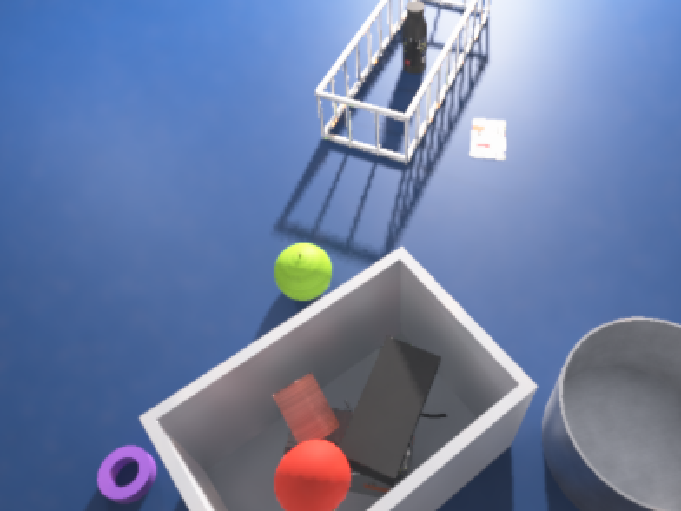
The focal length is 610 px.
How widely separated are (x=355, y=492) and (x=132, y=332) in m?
0.353

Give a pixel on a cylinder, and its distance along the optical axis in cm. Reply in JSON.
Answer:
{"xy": [306, 409], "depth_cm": 59.5}

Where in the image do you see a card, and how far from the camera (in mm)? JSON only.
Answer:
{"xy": [489, 139], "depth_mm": 960}

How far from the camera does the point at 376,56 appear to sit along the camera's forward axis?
1082mm

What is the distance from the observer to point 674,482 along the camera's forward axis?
646 millimetres

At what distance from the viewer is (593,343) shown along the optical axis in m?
0.662

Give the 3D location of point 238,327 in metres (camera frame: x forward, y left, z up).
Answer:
(0.810, 0.129, -0.092)

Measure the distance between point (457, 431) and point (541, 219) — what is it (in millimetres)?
338

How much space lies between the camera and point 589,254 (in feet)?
2.702

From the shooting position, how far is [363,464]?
1.854ft

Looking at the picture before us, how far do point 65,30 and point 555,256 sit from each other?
99.9 cm

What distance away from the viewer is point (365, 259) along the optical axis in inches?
33.53

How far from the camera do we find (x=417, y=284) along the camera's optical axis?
0.639 m

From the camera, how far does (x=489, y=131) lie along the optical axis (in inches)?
38.22

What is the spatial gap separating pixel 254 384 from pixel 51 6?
39.54 inches

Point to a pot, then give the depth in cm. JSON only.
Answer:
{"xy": [669, 421], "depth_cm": 68.3}

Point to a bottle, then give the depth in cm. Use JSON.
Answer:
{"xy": [414, 39], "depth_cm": 100.5}

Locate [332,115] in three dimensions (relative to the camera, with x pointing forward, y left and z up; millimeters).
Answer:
(1020, 11, 233)
